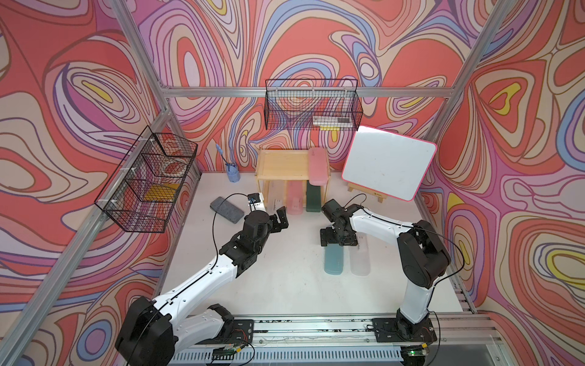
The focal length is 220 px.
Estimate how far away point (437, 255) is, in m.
0.52
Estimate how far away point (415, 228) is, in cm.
53.2
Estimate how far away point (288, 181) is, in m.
1.16
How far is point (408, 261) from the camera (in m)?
0.50
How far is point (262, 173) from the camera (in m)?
0.93
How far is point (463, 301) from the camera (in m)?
0.83
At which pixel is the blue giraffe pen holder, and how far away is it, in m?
(233, 174), 1.147 m
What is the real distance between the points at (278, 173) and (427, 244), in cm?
59.1
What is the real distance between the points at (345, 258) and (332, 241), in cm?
13.7
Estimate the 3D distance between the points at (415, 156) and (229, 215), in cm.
86.0
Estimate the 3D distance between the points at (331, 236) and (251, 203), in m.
0.34
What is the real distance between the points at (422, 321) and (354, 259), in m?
0.32
